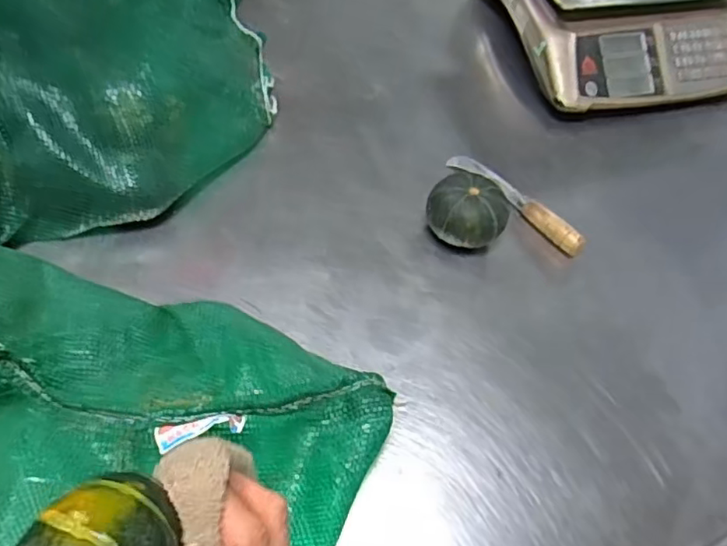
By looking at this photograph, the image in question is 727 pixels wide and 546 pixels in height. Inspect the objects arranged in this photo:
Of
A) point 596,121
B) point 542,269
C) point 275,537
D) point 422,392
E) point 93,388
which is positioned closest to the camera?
point 275,537

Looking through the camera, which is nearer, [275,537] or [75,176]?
[275,537]

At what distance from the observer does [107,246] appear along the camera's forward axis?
0.686 m

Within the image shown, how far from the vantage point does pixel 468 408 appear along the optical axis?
61.3 centimetres

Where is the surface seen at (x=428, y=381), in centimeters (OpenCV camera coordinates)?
(6.7, 11.4, 62.4)

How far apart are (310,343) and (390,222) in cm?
19.6

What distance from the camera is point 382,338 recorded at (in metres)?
0.650

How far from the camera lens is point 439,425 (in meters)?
0.596

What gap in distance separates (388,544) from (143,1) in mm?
685

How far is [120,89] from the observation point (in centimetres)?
65.1

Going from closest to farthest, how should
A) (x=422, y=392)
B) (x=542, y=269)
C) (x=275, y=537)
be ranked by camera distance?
(x=275, y=537) → (x=422, y=392) → (x=542, y=269)

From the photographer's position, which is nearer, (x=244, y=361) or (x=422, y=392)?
(x=244, y=361)

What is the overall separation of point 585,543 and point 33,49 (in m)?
0.773

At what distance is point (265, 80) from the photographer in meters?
0.797

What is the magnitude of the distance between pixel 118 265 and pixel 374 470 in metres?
0.362

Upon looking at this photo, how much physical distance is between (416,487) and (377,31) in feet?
2.338

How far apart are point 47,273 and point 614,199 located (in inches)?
26.08

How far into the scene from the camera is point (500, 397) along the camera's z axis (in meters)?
0.625

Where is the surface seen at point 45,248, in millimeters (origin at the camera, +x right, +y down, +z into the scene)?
(-363, -27, 676)

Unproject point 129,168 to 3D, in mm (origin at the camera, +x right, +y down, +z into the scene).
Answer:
(-259, -114, 666)

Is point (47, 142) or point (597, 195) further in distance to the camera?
point (597, 195)

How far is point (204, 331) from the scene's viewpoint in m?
0.565

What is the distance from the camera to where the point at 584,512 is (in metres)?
0.561
